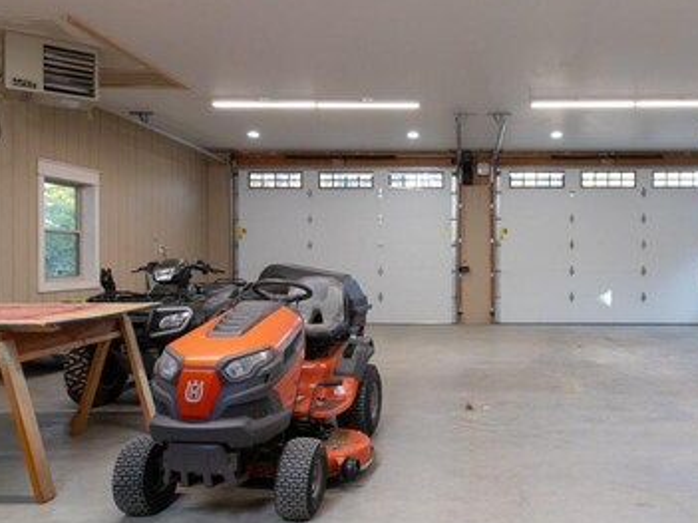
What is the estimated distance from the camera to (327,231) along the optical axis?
11.3 metres

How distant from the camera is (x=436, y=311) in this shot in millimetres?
10957

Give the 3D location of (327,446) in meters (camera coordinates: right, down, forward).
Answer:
(-0.10, 0.93, 3.08)

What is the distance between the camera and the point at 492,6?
454 centimetres

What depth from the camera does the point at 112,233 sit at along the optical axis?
8.37 metres

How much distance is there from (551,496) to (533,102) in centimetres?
530

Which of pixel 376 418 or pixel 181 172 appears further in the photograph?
pixel 181 172

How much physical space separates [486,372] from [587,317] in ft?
17.0

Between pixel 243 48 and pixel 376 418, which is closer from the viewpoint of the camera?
pixel 376 418

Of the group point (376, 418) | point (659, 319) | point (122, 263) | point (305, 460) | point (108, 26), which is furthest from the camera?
point (659, 319)

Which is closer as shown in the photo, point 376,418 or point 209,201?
point 376,418

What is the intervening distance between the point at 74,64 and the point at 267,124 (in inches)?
129

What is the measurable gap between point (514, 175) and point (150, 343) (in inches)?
302

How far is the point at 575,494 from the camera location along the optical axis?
285 cm

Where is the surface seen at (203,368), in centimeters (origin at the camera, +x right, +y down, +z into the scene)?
(-57, 44, 259)

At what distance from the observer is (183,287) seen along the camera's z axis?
556cm

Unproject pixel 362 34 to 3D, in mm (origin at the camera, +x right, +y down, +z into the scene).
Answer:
(147, -1845, 5244)

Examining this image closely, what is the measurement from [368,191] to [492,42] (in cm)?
602

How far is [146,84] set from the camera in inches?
277

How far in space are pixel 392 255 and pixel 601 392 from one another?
6.27 meters

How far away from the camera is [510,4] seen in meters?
4.49

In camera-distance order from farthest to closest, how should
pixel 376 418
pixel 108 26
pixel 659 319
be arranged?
pixel 659 319 > pixel 108 26 > pixel 376 418

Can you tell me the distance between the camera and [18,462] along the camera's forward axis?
3.78 meters
